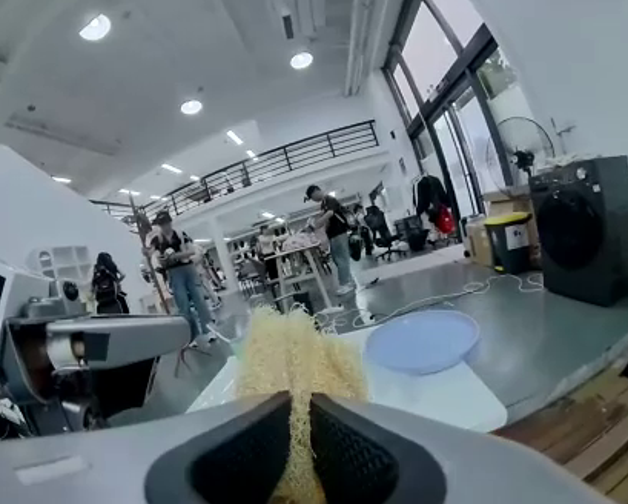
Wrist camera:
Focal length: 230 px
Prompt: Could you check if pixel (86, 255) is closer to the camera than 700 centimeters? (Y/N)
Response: Y

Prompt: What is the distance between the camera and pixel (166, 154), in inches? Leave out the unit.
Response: 249.6

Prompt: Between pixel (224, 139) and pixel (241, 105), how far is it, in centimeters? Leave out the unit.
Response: 111.7

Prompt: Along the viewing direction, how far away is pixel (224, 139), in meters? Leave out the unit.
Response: 6.364

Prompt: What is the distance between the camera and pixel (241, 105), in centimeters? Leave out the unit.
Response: 578.9

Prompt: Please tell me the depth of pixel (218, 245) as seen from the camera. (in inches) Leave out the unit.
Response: 256.9

